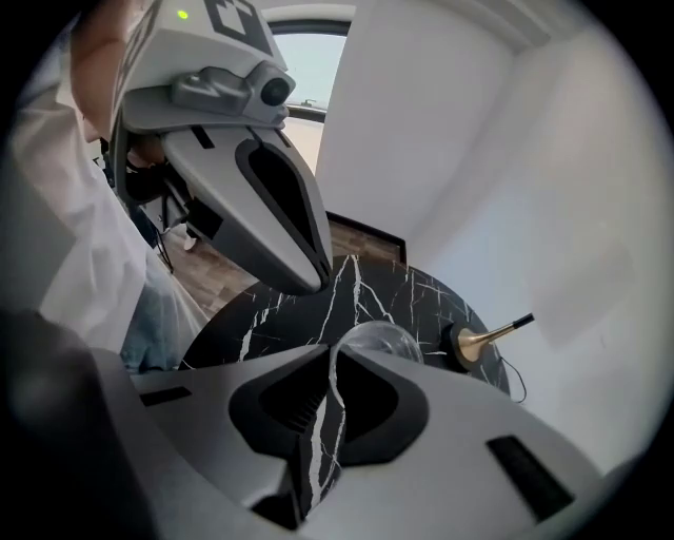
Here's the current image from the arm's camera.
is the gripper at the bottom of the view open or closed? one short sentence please the gripper looks closed, or very nearly so, with its fingertips together.
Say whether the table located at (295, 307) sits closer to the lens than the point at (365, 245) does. Yep
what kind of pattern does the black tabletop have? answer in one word marble
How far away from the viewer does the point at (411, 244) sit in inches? Approximately 57.2 in
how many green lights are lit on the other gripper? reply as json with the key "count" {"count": 1}
